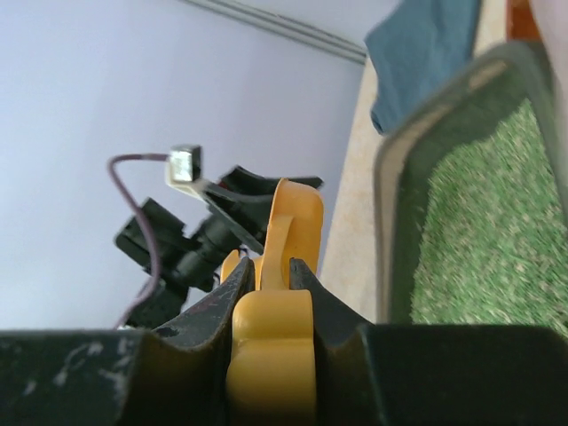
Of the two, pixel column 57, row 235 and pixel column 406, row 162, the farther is pixel column 57, row 235.
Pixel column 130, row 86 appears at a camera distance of 783 millimeters.
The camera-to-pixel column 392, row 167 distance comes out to 435 millimeters.
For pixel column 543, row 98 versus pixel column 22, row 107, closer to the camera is pixel column 543, row 98.
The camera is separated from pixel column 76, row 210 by 750 millimeters.
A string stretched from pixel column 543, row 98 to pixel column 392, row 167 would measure 215 millimeters.
